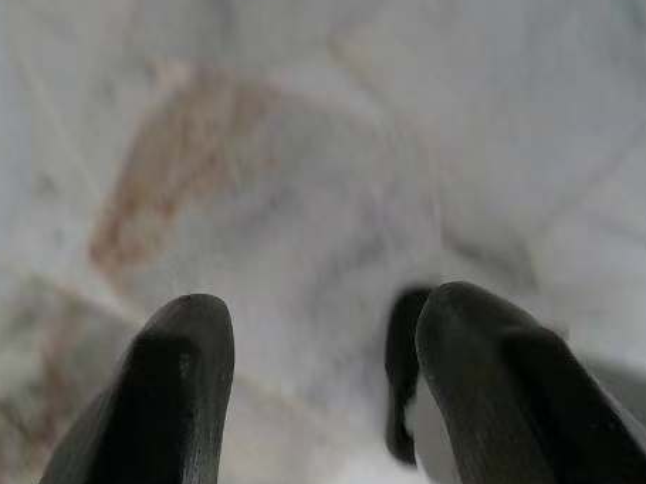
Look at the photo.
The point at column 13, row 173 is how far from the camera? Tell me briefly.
Around 0.66 meters.
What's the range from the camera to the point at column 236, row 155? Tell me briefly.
Roughly 0.66 meters.
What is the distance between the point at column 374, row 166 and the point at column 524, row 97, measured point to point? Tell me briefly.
Roughly 0.18 meters.
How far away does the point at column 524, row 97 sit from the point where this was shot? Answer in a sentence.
The camera is 0.66 meters from the point at column 524, row 97.
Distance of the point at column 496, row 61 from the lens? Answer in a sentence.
Its depth is about 0.67 meters.
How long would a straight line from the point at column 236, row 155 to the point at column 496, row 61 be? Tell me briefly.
~0.31 meters
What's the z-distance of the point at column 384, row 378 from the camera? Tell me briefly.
0.64 meters from the camera.
